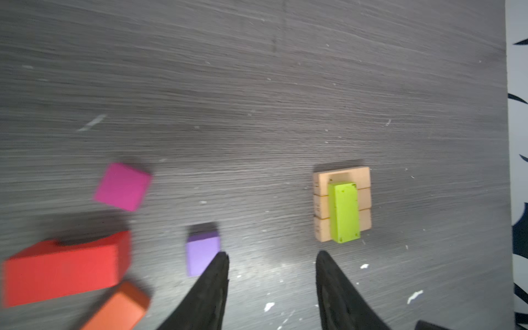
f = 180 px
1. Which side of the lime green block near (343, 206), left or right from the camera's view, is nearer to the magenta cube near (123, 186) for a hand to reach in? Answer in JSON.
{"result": "left"}
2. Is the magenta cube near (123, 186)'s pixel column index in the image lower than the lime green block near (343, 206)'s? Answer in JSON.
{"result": "yes"}
